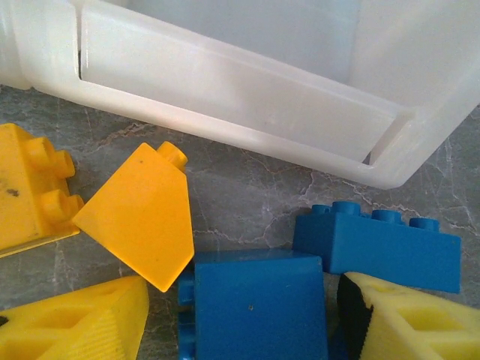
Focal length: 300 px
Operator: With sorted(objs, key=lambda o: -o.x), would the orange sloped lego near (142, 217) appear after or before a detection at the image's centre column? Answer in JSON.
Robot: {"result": "after"}
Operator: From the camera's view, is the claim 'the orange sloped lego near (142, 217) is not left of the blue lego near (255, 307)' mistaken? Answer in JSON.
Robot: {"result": "yes"}
